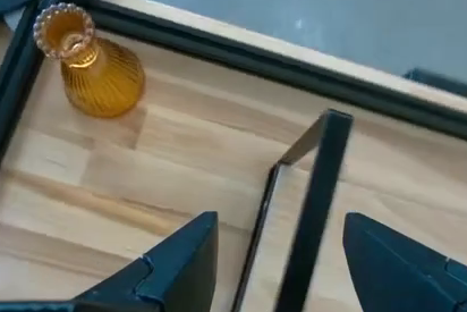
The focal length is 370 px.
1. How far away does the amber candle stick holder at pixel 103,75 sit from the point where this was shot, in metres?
0.285 meters
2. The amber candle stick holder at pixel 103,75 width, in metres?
0.053 meters
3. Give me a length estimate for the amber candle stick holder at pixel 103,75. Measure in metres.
0.100 meters
